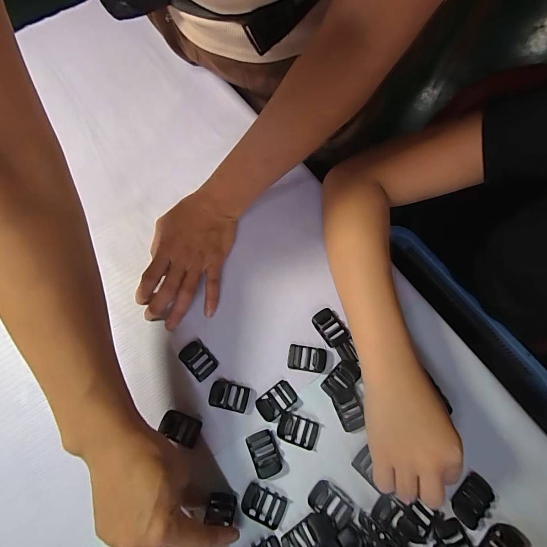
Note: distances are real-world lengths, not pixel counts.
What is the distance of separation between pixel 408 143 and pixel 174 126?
303mm

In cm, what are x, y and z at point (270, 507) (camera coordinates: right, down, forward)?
(-0.3, 21.3, 29.4)

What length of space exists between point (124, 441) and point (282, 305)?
0.19 metres

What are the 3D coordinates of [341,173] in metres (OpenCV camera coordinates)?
(0.077, -0.113, 0.364)

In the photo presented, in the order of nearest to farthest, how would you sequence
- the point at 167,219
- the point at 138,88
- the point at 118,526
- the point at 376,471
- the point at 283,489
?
the point at 118,526, the point at 376,471, the point at 283,489, the point at 167,219, the point at 138,88

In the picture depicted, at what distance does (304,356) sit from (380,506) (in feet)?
0.48

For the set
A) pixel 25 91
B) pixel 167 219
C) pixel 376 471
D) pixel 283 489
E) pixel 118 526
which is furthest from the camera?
pixel 167 219

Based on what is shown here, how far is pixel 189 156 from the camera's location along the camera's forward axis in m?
0.42

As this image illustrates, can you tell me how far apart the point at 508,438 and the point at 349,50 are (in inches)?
14.47

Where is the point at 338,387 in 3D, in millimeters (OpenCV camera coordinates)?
(65, 114, 323)

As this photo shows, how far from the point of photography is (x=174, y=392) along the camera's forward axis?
323mm

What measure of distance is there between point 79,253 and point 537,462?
0.45 meters

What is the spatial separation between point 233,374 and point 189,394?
0.155 feet

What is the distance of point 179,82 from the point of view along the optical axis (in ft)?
1.53

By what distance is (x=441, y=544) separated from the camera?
0.28m

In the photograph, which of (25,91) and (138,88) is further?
(138,88)

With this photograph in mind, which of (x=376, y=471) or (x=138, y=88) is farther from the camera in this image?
(x=138, y=88)

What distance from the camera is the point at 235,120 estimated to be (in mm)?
431

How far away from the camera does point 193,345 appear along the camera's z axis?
33.9cm

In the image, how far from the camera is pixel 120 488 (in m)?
0.23

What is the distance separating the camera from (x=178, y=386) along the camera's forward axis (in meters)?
0.32

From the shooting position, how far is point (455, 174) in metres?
0.30

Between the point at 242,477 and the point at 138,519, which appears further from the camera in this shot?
the point at 242,477
